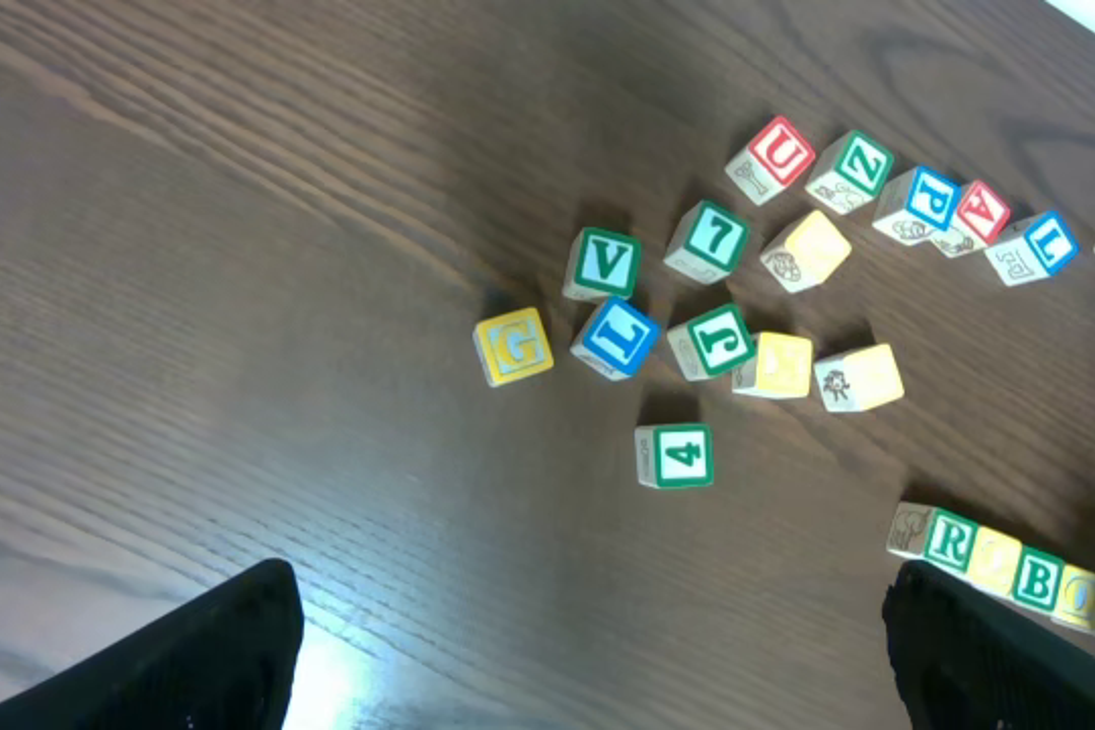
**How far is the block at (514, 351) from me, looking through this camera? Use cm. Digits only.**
31

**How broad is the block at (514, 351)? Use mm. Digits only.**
32

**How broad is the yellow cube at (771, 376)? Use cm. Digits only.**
3

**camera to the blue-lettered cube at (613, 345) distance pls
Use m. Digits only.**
0.32

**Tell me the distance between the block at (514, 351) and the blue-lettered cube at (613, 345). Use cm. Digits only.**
5

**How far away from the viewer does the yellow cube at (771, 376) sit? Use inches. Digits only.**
13

